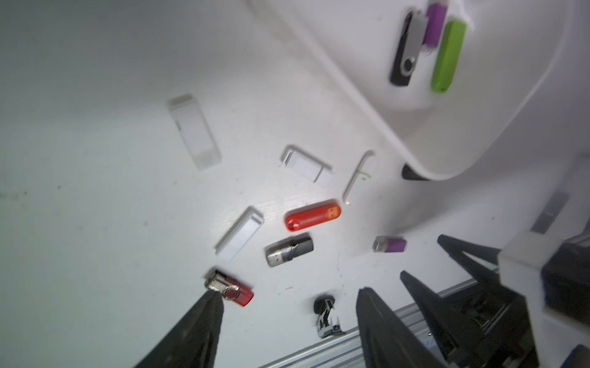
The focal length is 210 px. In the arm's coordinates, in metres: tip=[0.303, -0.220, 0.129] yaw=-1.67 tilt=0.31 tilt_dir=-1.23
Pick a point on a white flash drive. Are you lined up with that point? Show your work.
White flash drive: at (363, 174)
Where the gripper would land: (259, 194)
Gap right in the image ≈ 0.113 m
Gap up in the image ≈ 0.011 m
Image right, in the arm's axes = (cos(yaw), sin(yaw)) = (cos(-1.67), sin(-1.67)) = (-0.099, -0.995)
Image up, in the arm's axes = (-sin(yaw), cos(yaw)) = (0.995, -0.099)
Move = gap right × image right + gap up × image up = 0.113 × (-0.099, -0.995) + 0.011 × (0.995, -0.099) = (0.000, -0.114) m
New position = tip + move = (0.303, -0.220) + (0.000, -0.114) = (0.303, -0.334) m
Length of the move = √(0.000² + (-0.114)²) = 0.114 m
Lined up (within 0.02 m)? 0.114 ≥ 0.02, so no
